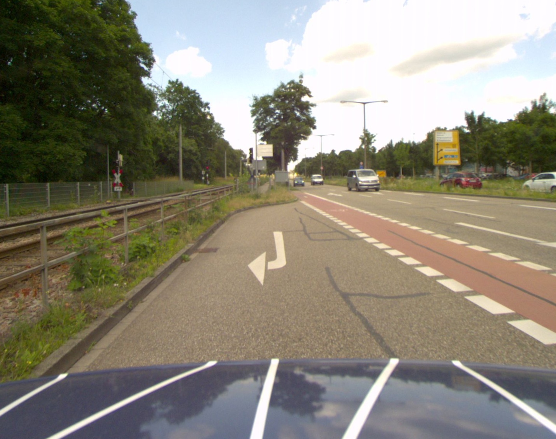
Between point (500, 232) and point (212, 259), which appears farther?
point (500, 232)

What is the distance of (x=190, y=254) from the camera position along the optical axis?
7.58 metres

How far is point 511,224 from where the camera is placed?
10.4 m

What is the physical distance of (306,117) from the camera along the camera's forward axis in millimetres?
38098

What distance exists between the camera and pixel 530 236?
340 inches

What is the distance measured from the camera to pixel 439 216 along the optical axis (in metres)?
12.9

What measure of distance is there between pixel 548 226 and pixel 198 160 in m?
51.6

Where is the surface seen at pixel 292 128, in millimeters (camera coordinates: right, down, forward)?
(1617, -9938, 37349)

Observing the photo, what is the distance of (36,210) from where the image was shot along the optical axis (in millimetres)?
15319

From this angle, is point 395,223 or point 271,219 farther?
point 271,219

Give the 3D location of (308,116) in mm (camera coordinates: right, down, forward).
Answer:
(3377, -11497, 38222)

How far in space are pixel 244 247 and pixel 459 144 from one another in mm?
41602

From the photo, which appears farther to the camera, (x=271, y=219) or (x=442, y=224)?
(x=271, y=219)

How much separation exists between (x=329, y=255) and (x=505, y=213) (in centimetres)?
892

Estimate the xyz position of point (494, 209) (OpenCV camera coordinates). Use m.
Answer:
(8.67, -0.44, 14.21)

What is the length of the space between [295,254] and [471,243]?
13.2 ft

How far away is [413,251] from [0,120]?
66.3 feet

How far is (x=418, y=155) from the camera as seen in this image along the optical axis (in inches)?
2439

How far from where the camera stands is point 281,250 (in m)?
8.06

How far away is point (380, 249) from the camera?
781 centimetres

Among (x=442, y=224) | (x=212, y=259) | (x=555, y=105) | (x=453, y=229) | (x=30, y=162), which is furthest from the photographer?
(x=555, y=105)

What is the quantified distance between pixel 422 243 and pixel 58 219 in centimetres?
1303

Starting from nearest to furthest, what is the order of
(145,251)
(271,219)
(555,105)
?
(145,251) < (271,219) < (555,105)
